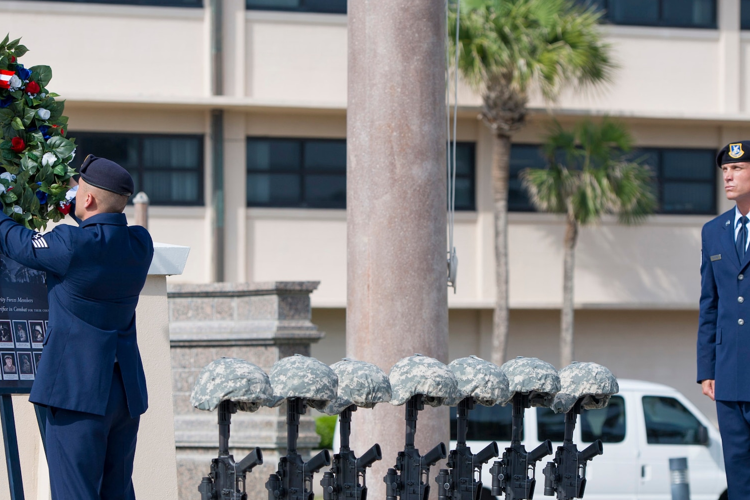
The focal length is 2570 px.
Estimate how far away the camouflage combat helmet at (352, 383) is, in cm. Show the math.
Endpoints: (322, 410), (387, 376)
Physical size ≈ 26.8 cm
Apparent size = √((387 - 322)² + (410 - 376)²) = 73 px
Distance from the camera = focal length · physical size / apparent size = 2570 · 26.8 / 73 = 943.5 cm
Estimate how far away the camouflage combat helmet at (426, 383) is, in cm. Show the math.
Endpoints: (389, 380), (456, 380)
Physical size ≈ 25.4 cm
Apparent size = 456 - 389 = 67 px
Distance from the camera = focal length · physical size / apparent size = 2570 · 25.4 / 67 = 974.3 cm
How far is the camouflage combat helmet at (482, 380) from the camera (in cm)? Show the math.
Endpoints: (449, 363), (509, 397)
Physical size ≈ 26.9 cm
Apparent size = √((509 - 449)² + (397 - 363)²) = 69 px
Distance from the camera = focal length · physical size / apparent size = 2570 · 26.9 / 69 = 1001.9 cm
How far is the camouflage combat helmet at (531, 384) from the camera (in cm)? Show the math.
Endpoints: (508, 382), (560, 382)
Physical size ≈ 20.6 cm
Apparent size = 560 - 508 = 52 px
Distance from the camera = focal length · physical size / apparent size = 2570 · 20.6 / 52 = 1018.1 cm
